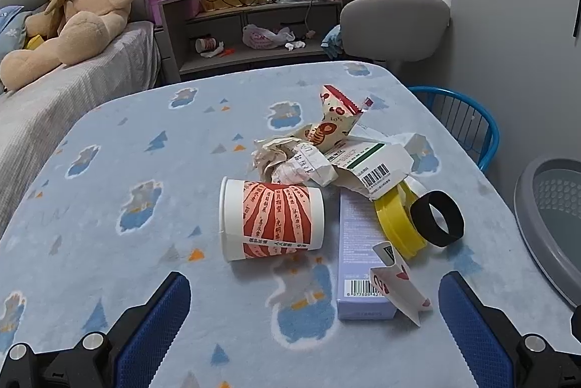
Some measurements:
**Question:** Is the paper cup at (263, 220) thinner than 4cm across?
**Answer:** No

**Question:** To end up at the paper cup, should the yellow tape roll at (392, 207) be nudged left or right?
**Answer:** Left

